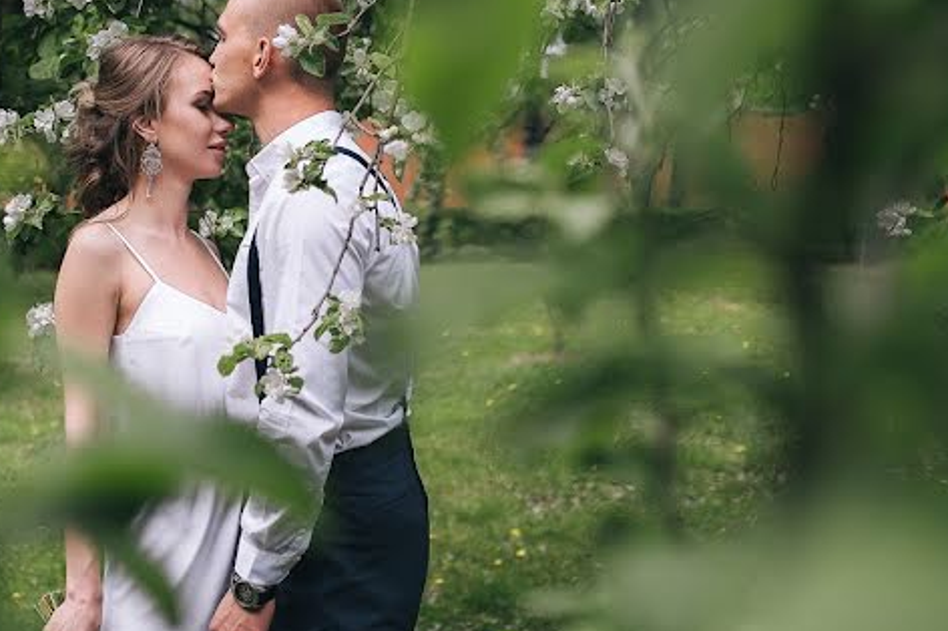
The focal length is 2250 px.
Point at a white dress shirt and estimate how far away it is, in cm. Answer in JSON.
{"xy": [296, 304], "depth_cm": 339.9}
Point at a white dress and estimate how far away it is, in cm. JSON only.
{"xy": [197, 581], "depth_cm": 355.6}
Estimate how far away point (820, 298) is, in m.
1.614
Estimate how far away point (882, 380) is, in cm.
160.4
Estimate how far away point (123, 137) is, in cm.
390.3
